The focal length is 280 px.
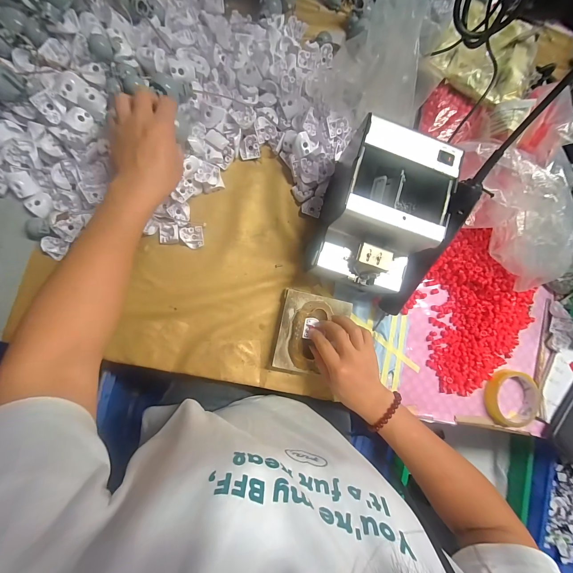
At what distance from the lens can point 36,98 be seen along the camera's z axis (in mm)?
340

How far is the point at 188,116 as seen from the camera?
0.35 metres

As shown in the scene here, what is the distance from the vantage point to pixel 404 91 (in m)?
0.40

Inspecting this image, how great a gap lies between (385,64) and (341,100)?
0.07 m

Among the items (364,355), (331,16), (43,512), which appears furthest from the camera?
(331,16)

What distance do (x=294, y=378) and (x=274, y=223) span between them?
0.803ft

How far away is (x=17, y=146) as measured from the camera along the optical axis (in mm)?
354

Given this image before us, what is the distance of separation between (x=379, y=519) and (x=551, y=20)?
1059mm

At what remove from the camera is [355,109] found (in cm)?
42.1

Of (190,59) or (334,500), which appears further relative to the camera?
(190,59)

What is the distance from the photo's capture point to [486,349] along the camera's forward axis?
1.525 feet

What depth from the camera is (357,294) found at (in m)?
0.45

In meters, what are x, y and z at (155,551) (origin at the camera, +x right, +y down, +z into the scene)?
(-0.074, 0.149, 0.155)

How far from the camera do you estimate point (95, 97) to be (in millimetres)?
355

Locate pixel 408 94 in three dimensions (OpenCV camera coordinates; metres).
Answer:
(0.179, -0.281, 0.405)

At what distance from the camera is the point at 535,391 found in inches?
19.19

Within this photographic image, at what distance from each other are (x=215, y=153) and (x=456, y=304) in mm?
467

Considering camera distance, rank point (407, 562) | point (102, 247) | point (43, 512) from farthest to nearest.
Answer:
point (102, 247), point (407, 562), point (43, 512)

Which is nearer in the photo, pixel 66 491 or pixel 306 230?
pixel 66 491

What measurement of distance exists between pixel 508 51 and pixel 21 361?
2.539 ft

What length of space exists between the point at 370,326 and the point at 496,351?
228 millimetres

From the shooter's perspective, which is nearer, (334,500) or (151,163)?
(334,500)

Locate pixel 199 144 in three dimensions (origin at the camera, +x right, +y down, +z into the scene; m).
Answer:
(-0.126, -0.207, 0.401)
